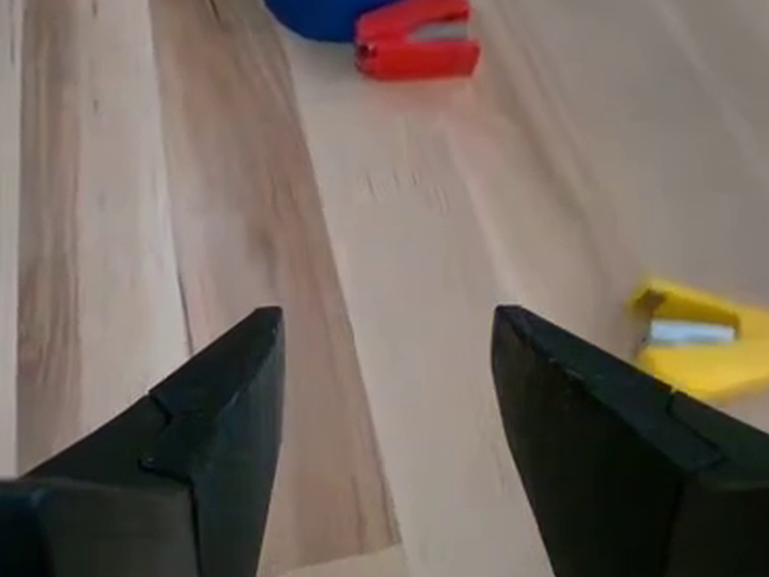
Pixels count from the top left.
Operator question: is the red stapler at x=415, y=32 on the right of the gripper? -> yes
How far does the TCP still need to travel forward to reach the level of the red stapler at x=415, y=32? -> I'd say 126 millimeters.
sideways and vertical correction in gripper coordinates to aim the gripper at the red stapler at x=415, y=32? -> It's 14 millimeters right and 35 millimeters up in the gripper's frame.
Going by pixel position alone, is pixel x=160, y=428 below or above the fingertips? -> Pixel x=160, y=428 appears below the fingertips in the image.
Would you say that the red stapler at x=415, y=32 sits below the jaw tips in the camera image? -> No.
